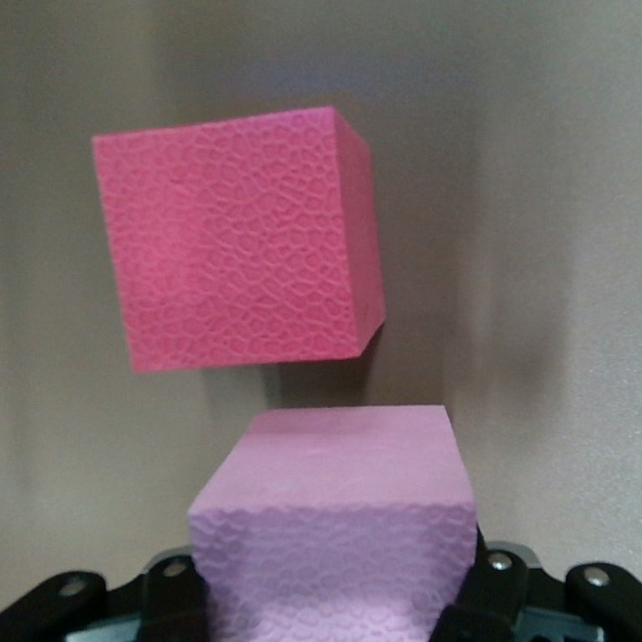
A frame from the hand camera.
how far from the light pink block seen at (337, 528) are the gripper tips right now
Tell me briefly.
The separation between the fingertips and the light pink block seen at (337, 528) measures 61 mm.

